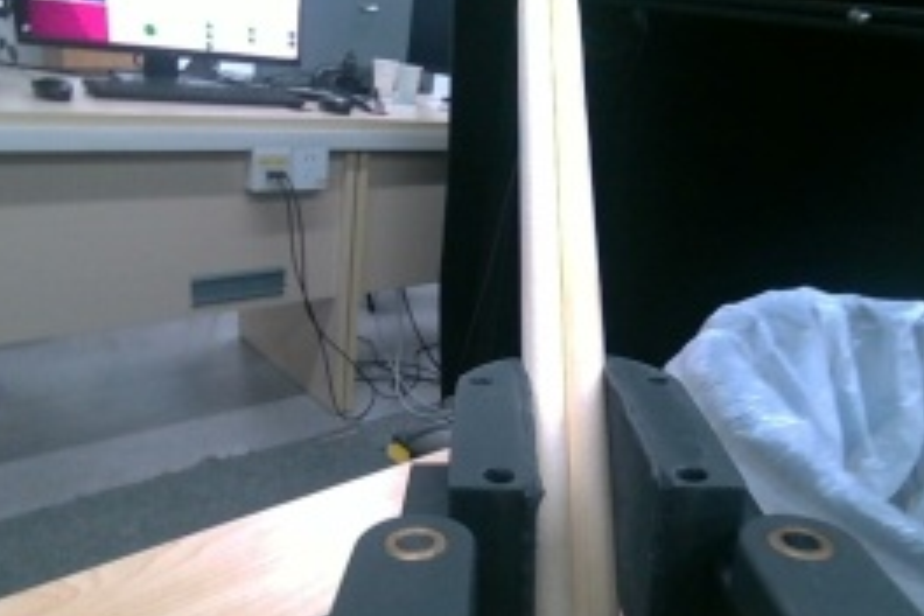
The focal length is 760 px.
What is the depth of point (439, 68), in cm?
218.5
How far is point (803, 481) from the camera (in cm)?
20.3
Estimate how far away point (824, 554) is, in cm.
7.0
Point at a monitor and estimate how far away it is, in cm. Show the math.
Position in the image: (159, 8)
Edges: (15, 21), (299, 21)
Size in pixels = 299 - 15 = 284 px
Physical size ≈ 58.8 cm
Depth = focal length * physical size / size in pixels = 760 * 58.8 / 284 = 157.4 cm
